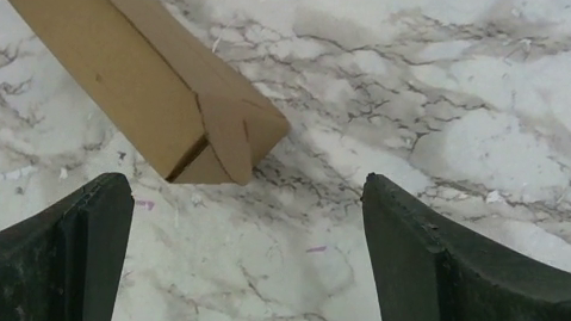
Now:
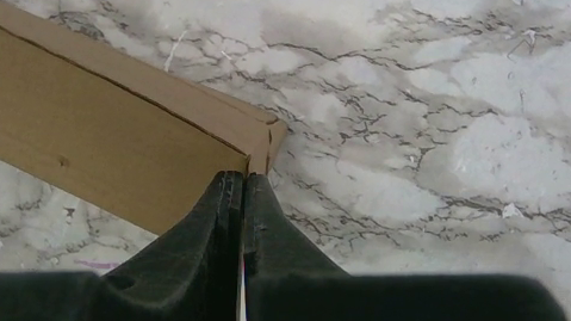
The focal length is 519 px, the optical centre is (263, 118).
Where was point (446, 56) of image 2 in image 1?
[447, 56]
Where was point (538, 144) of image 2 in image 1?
[525, 140]
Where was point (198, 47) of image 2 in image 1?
[241, 33]
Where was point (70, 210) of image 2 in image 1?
[122, 154]
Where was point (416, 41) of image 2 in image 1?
[422, 41]
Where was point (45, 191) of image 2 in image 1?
[106, 137]
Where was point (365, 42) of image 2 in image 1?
[378, 39]
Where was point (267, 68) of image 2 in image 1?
[294, 54]
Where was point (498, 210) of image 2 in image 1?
[483, 195]
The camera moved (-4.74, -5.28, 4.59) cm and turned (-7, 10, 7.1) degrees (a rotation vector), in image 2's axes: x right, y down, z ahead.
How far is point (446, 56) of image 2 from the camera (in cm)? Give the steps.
Match in image 1: (447, 56)
Lens distortion: small
With the camera's turn undone = (447, 56) rotated by (7, -10, -7.1) degrees = (341, -22)
Shift in x = 341 − 446 = -105 px
Pixels from centre = 341 − 263 = 78 px
Depth = (focal length × move right − pixels from centre × move ahead) / shift = (519 × (-4.74) − 78 × 4.59) / (-105) = (-2460.06 − 358.02) / (-105) = -2818.08 / (-105) = 26.8 cm
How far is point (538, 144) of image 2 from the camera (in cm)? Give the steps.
Match in image 1: (525, 140)
Lens distortion: small
With the camera's turn undone = (525, 140) rotated by (7, -10, -7.1) degrees = (418, 52)
Shift in x = 418 − 538 = -120 px
Pixels from centre = 418 − 263 = 155 px
Depth = (focal length × move right − pixels from centre × move ahead) / shift = (519 × (-4.74) − 155 × 4.59) / (-120) = (-2460.06 − 711.45) / (-120) = -3171.51 / (-120) = 26.4 cm
